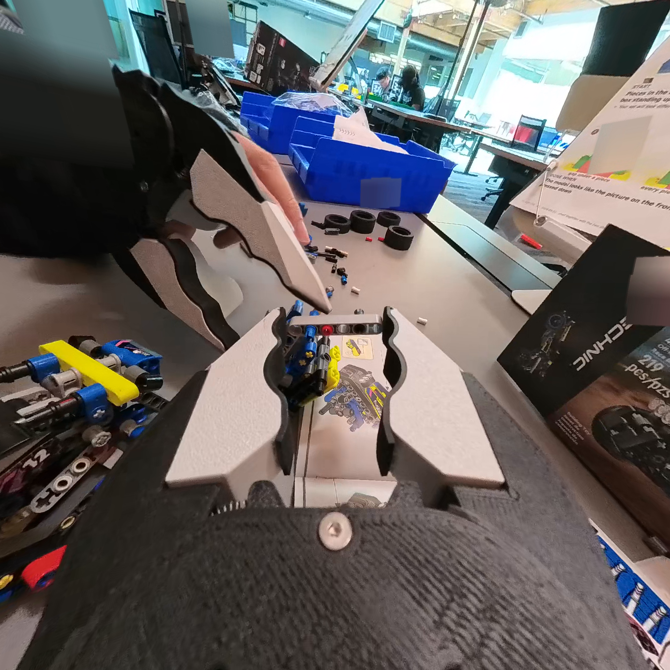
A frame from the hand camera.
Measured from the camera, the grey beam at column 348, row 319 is 13.8 cm away.
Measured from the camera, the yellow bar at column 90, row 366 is 12.5 cm away.
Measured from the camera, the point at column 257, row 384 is 8.6 cm away.
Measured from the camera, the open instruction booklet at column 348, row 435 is 18.5 cm away.
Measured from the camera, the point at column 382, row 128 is 334.0 cm away.
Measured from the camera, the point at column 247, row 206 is 14.2 cm away.
